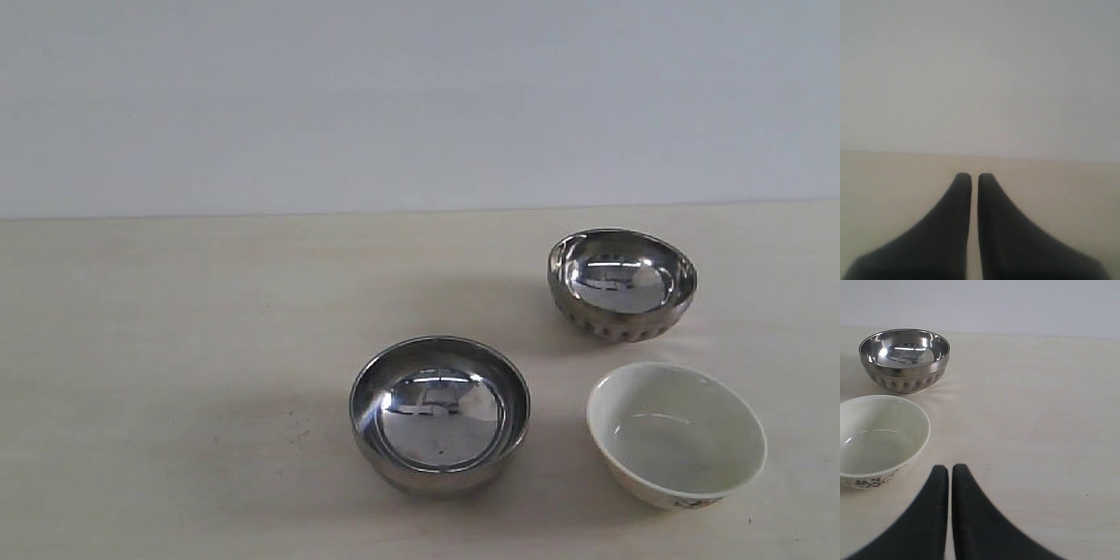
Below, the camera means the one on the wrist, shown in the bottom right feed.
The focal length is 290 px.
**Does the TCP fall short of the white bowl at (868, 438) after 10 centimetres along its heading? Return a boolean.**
true

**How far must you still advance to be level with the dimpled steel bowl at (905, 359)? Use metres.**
about 0.375 metres

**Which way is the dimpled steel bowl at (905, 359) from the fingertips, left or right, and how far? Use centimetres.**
left 7.4 centimetres

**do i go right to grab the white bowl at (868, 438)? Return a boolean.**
false

